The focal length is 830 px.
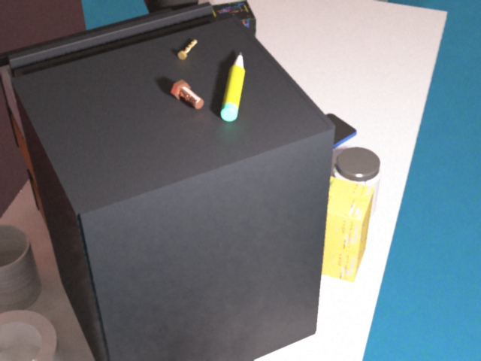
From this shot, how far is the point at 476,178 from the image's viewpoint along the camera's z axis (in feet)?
8.00

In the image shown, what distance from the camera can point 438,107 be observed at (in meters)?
2.68

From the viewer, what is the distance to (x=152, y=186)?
81.0cm

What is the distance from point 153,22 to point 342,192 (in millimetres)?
342

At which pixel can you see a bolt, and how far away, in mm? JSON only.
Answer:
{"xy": [186, 94], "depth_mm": 894}

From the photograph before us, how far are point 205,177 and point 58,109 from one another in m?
0.19

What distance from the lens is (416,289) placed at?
2.14m

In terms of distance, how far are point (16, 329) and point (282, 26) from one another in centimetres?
85.4

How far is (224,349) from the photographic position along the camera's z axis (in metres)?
1.04

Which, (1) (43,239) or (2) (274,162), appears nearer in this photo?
(2) (274,162)

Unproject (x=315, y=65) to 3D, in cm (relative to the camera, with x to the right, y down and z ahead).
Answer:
(14.2, -21.9, 157.0)

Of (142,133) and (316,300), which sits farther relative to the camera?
(316,300)

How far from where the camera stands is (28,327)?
42.77 inches

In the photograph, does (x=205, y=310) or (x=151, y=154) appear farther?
(x=205, y=310)

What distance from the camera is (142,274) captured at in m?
0.88

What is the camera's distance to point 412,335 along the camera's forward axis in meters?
2.04

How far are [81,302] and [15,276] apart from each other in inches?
5.81

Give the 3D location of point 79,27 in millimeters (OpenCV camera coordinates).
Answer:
(-391, -371, 2005)
